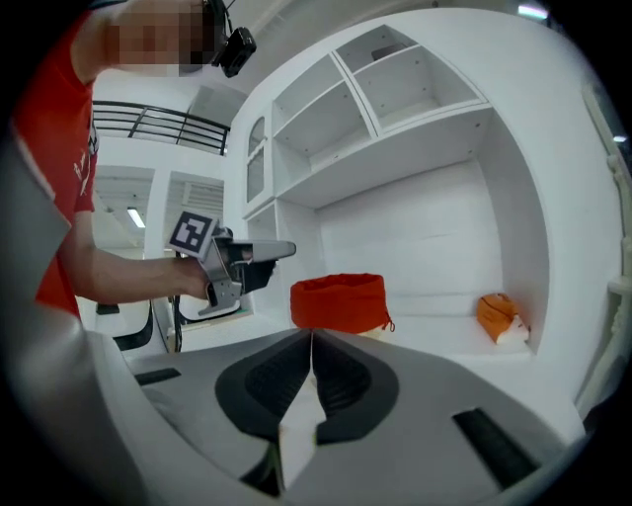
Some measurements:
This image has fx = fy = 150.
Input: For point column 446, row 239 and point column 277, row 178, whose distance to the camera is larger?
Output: Point column 277, row 178
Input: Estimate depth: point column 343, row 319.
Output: 18.7 cm
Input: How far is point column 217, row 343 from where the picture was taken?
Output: 37.5 cm
